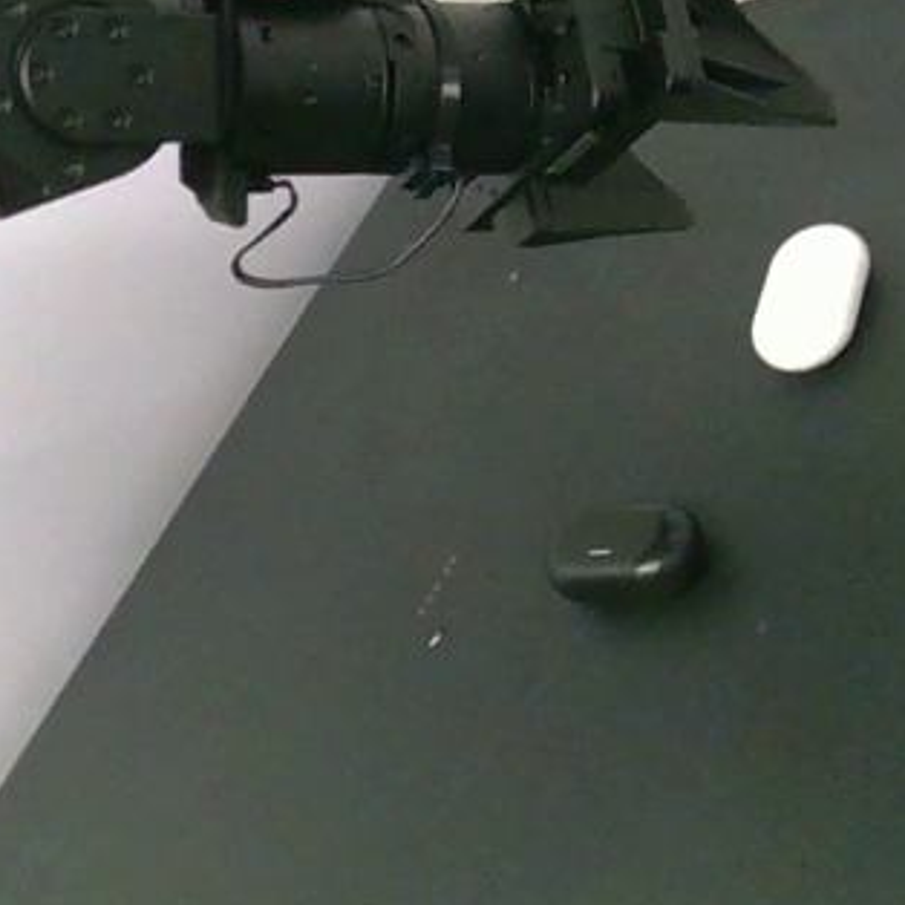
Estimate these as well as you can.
To reach the white case seen at column 814, row 298, which way would the black case seen at column 626, row 549 need to slide across the image, right or left?
right

Is the black case seen at column 626, row 549 narrow enough for fingers limited to a 2 in opening? Yes or no?
Yes

Is the white case seen at column 814, row 298 wider than 0.7 in across? Yes or no?
Yes

Down or up in the picture: which way must the white case seen at column 814, row 298 go to end up at the black case seen at column 626, row 549?
down

